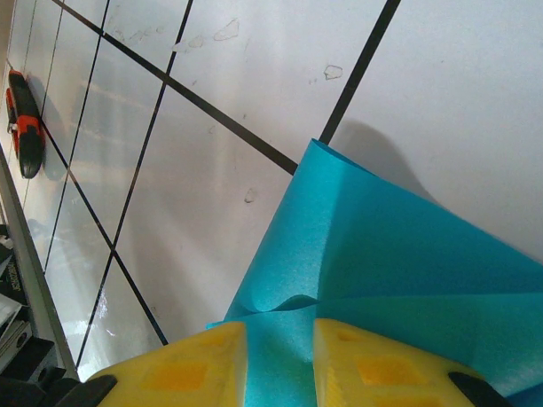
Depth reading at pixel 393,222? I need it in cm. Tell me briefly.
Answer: Roughly 8.0 cm from the viewpoint.
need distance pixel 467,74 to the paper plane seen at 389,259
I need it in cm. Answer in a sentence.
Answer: It's about 4.5 cm.
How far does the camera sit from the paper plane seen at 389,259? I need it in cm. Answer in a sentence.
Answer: The paper plane seen at 389,259 sits about 8.0 cm away.
